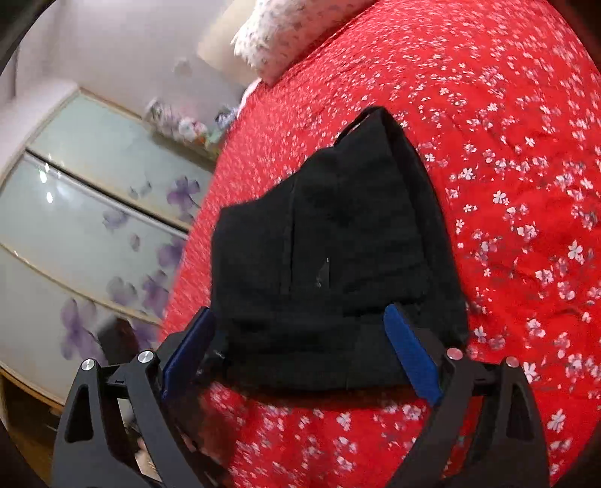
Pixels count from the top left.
The 3D distance between pixel (362,71) and pixel (326,189) comes to 31.7 centimeters.
The distance from the camera to pixel (317,440) is 11.7 centimeters.
Relative to the camera, pixel (326,189) sits at a depth of 17.9 centimeters.
The front-to-back separation from pixel (266,345) back to pixel (270,266) is 3.6 centimeters.
In camera coordinates, pixel (199,94) has a depth of 153.1 centimeters.
In this image, the depth of pixel (359,314) is roughly 14.4 centimeters.
